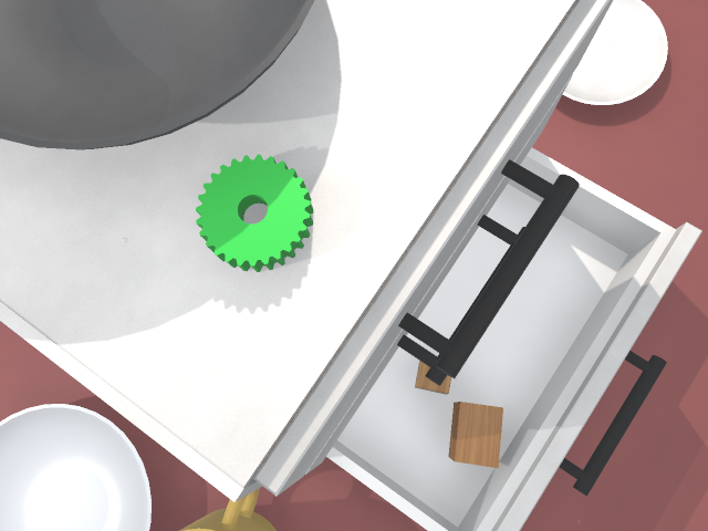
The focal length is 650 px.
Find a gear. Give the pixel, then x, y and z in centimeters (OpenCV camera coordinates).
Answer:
(246, 193), at (-4.5, -3.0, 26.6)

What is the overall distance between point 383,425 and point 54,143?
14.06 inches

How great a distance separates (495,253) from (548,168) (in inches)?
3.47

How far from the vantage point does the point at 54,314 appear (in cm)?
27.1

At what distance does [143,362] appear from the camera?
0.867ft

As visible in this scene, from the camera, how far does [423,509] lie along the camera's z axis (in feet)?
1.509

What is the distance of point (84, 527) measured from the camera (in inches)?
20.51

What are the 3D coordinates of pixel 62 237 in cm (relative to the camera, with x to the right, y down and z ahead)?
(-12.8, -1.2, 27.8)

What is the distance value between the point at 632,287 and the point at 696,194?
148 mm

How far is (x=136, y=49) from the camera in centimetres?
29.2

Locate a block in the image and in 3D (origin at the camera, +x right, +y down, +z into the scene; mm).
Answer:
[476,434], at (88, 121, 468)

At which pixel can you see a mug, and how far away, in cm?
(227, 528), 43.9 cm

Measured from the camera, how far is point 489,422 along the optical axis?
0.469 metres

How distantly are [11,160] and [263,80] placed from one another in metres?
0.121

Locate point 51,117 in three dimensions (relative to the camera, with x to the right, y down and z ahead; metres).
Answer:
(-0.129, -0.063, 0.271)

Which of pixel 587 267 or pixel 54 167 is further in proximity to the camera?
pixel 587 267

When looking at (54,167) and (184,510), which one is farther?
(184,510)

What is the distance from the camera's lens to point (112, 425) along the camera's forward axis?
1.655 ft

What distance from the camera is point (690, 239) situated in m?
0.458
